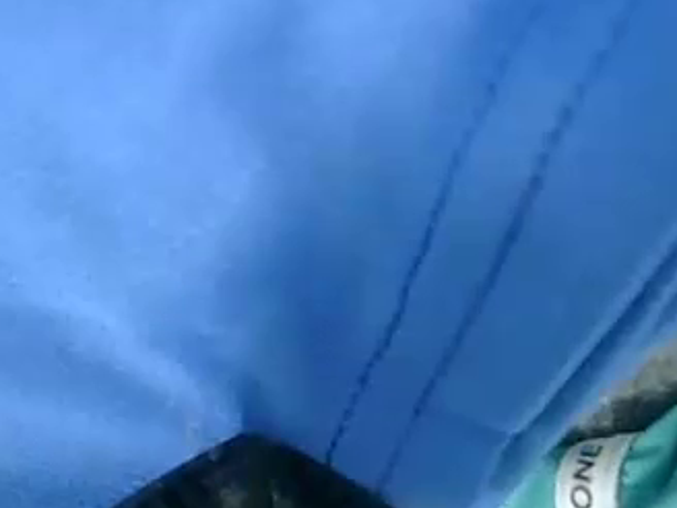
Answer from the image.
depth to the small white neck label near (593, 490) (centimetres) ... 12.9
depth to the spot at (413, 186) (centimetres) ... 11.8
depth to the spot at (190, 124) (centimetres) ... 11.8
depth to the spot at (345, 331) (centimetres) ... 13.0
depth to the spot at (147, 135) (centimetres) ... 11.9
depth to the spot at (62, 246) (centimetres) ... 12.9
